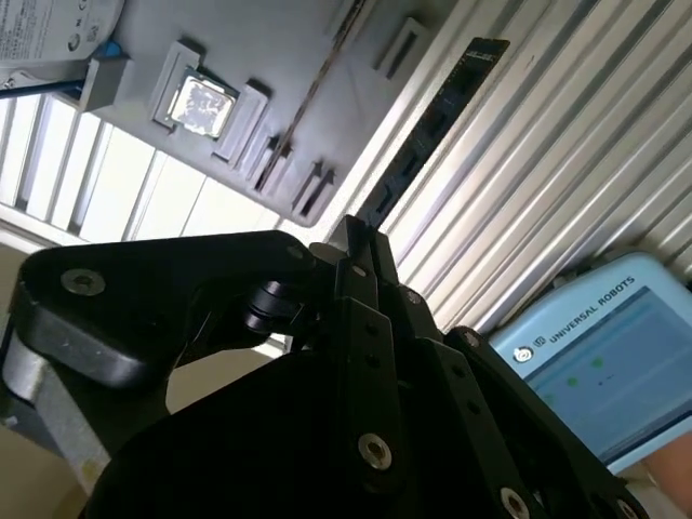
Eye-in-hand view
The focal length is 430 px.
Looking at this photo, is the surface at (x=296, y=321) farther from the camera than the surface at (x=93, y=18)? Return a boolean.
false
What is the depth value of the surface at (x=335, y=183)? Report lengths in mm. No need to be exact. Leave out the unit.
312
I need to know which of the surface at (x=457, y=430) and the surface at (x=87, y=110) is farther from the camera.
surface at (x=87, y=110)
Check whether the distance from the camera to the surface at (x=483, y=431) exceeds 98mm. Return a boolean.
false
